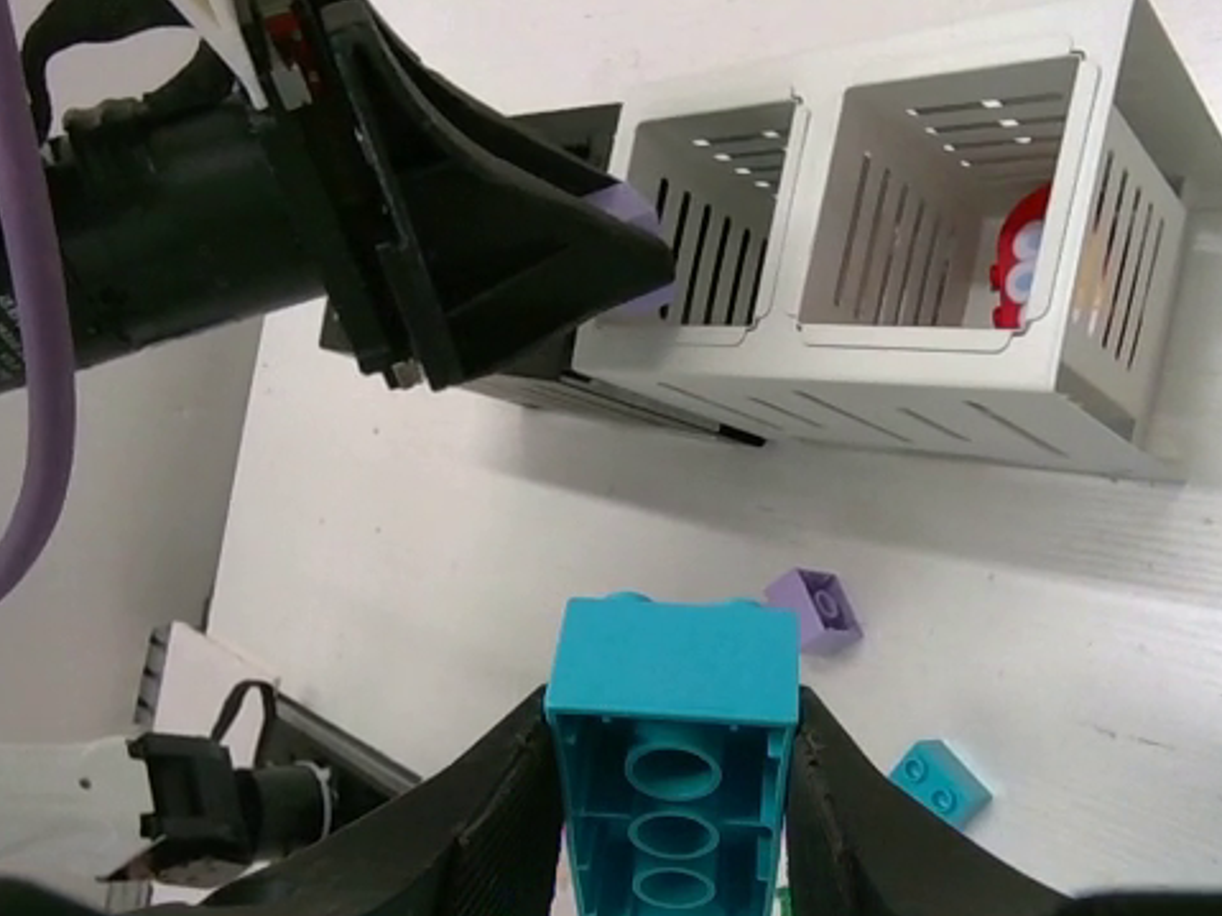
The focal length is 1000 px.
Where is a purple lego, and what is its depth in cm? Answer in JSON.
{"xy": [835, 613], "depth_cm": 43.1}
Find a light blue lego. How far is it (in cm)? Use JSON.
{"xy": [672, 702], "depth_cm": 12.6}
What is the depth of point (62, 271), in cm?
24.5
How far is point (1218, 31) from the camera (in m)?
0.362
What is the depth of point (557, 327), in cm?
31.1
